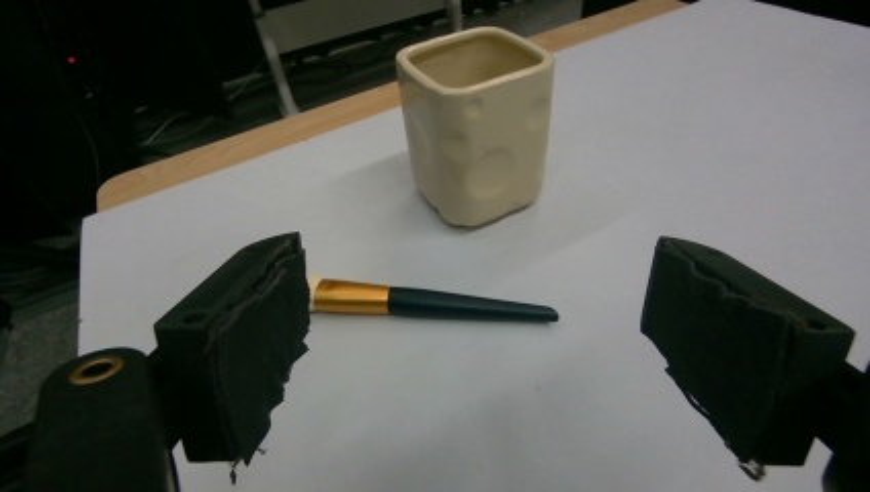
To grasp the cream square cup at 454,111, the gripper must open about 9.3 centimeters.
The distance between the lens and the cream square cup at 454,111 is 25.0 centimeters.
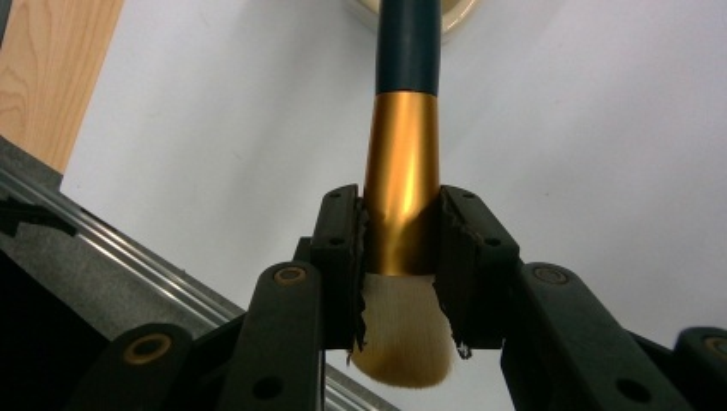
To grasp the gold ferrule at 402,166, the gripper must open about 2.0 centimeters.
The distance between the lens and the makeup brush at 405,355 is 9.3 centimeters.
